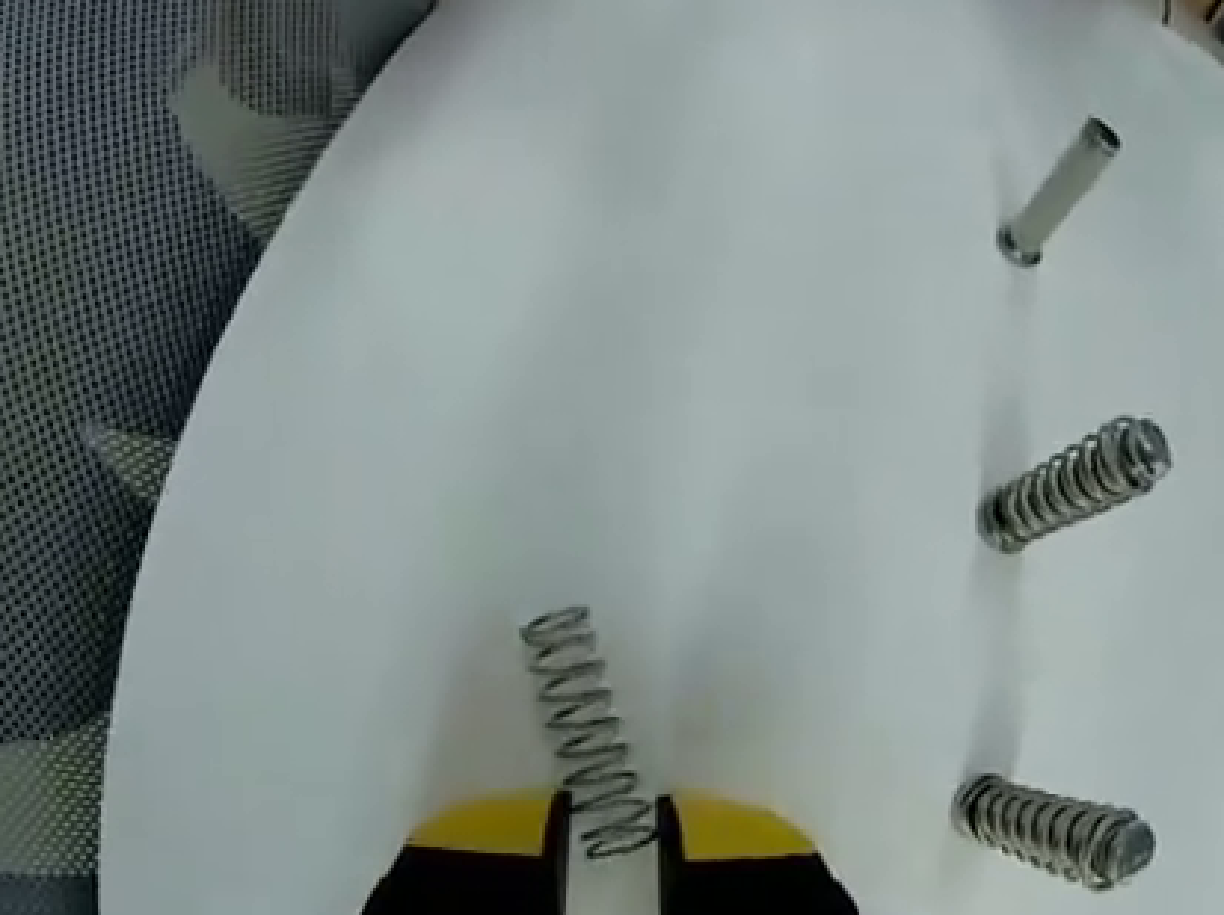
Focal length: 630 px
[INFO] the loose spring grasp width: 0.6 inches.
